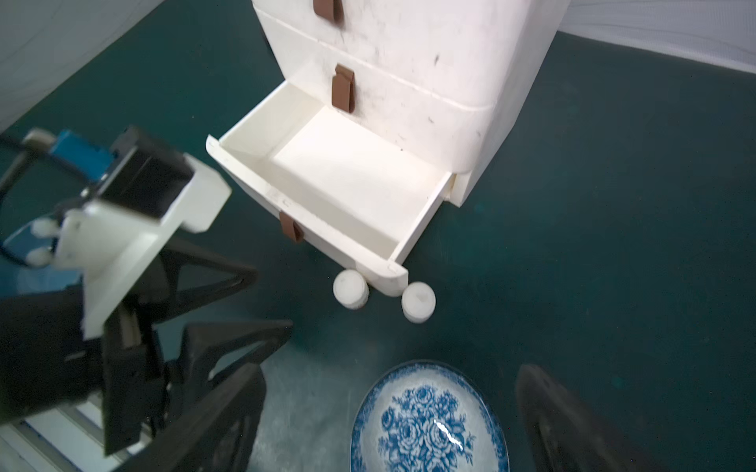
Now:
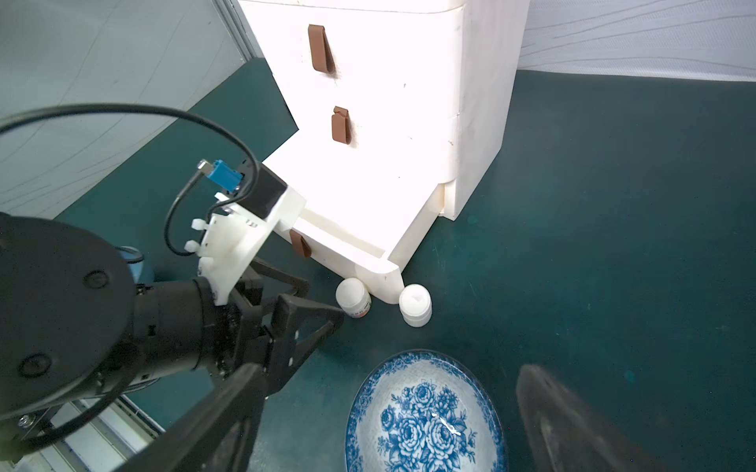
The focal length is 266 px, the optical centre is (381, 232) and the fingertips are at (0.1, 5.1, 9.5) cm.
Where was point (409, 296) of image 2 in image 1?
[413, 296]
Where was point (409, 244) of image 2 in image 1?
[415, 236]
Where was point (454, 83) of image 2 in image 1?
[498, 71]
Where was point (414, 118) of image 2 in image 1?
[439, 99]
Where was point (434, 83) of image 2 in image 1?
[473, 65]
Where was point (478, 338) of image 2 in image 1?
[479, 338]
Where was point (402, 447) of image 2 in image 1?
[401, 446]
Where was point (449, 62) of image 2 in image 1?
[497, 46]
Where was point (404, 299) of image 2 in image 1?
[408, 298]
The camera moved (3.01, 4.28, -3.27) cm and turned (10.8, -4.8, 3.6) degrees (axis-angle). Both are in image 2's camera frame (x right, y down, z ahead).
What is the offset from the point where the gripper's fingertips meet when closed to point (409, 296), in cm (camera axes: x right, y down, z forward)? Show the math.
Same point in image 1: (413, 296)
Lens distortion: small
Without the rotation = (413, 296) rotated by (-10.8, 4.8, -3.6) degrees = (445, 351)
Shift in y = 351 - 296 = 55 px
Pixels from centre = 351 - 232 = 119 px
Depth = (focal length × move down - pixels from centre × move ahead) / shift = (266 × 4.28 - 119 × (-3.27)) / 55 = (1138.48 - (-389.13)) / 55 = 1527.61 / 55 = 27.8 cm
Right of the camera ≈ 2.9 cm
Down from the camera ≈ 6.3 cm
Offset = (right, down, depth) - fingertips = (2.9, 6.3, 27.8) - (0.1, 5.1, 9.5) = (2.8, 1.2, 18.3) cm
Would closing now pinch that exact spot? no
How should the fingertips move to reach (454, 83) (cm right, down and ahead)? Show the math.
Same point in image 1: (498, 71)
Lens distortion: small
Without the rotation = (498, 71) rotated by (-10.8, 4.8, -3.6) degrees = (505, 122)
Shift in x = 505 - 454 = 51 px
Pixels from centre = 505 - 381 = 124 px
Depth = (focal length × move right - pixels from centre × move ahead) / shift = (266 × 3.01 - 124 × (-3.27)) / 51 = (800.66 - (-405.48)) / 51 = 1206.14 / 51 = 23.6 cm
Right of the camera ≈ 6.5 cm
Down from the camera ≈ -12.3 cm
Offset = (right, down, depth) - fingertips = (6.5, -12.3, 23.6) - (0.1, 5.1, 9.5) = (6.4, -17.4, 14.1) cm
Would closing now pinch that exact spot? no
